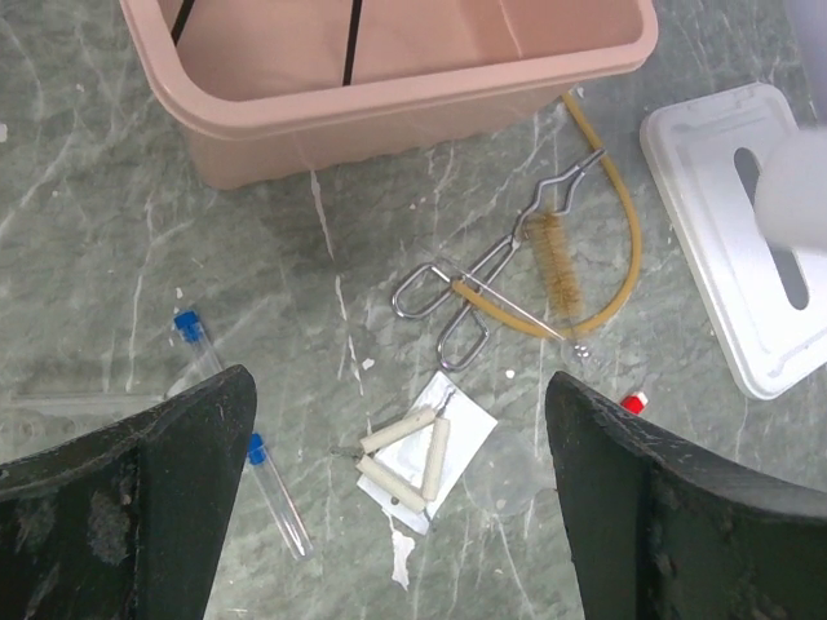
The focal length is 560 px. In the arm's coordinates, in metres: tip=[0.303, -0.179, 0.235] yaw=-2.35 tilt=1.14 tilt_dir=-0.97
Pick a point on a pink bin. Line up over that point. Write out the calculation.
Pink bin: pixel (432, 96)
Going straight down, the gripper lands at: (271, 410)
Error right in the picture ~ 0.043 m
Error up in the picture ~ 0.143 m
Picture right, in the arm's axes = (cos(yaw), sin(yaw)) = (cos(-2.35), sin(-2.35)) = (-0.703, -0.711)
Picture up, in the arm's axes = (-sin(yaw), cos(yaw)) = (0.711, -0.703)
Move = error right * picture right + error up * picture up = 0.043 * (-0.703, -0.711) + 0.143 * (0.711, -0.703) = (0.071, -0.131) m
Target = tip + move = (0.303, -0.179) + (0.071, -0.131) = (0.374, -0.310) m
Length of the move = sqrt(0.071**2 + (-0.131)**2) = 0.149 m
Already lined up (within 0.02 m)? 0.149 >= 0.02, so no
